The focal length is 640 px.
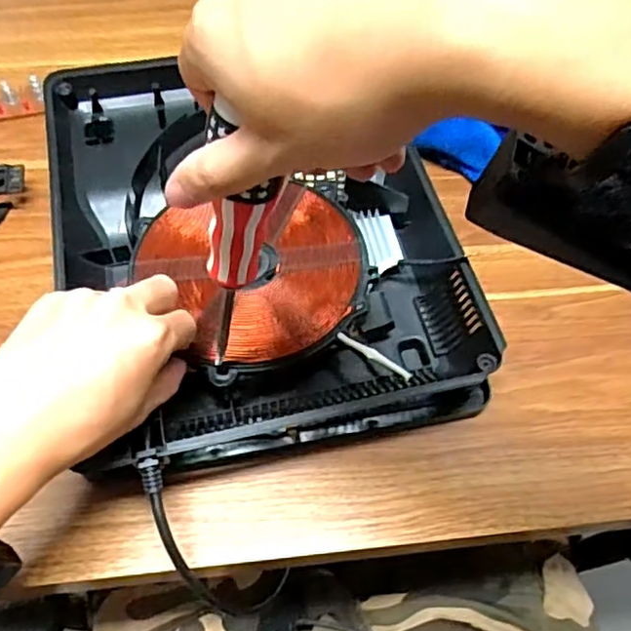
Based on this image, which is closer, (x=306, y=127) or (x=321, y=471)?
(x=306, y=127)

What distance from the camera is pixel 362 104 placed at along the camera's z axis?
0.184 meters

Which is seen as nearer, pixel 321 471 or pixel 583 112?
pixel 583 112

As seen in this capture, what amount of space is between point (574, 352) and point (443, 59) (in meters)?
0.359

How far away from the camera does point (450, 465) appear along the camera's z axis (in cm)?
42.0

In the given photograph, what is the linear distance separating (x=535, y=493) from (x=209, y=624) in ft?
0.946

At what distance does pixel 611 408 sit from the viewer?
1.480 feet

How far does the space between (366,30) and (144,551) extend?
33.2 centimetres

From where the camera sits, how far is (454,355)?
43.8 cm

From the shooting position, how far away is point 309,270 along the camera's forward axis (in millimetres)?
435

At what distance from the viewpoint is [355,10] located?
0.176 meters

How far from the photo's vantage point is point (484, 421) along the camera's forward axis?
0.436 m

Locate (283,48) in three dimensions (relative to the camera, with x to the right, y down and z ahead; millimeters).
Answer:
(-9, -79, 190)

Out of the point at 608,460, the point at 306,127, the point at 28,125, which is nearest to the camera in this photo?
the point at 306,127

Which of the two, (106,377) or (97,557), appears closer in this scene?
(106,377)

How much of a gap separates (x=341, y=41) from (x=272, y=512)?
30.5 centimetres

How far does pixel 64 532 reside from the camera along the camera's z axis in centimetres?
39.2

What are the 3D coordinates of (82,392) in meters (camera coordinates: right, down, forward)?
(-0.109, 0.036, 0.300)

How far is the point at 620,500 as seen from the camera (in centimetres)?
41.2

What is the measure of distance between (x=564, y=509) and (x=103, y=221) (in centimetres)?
38.7

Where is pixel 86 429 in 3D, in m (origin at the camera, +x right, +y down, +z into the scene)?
(-0.110, 0.055, 0.306)

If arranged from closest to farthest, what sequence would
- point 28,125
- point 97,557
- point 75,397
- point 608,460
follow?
point 75,397 < point 97,557 < point 608,460 < point 28,125

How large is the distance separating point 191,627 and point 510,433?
0.302 m
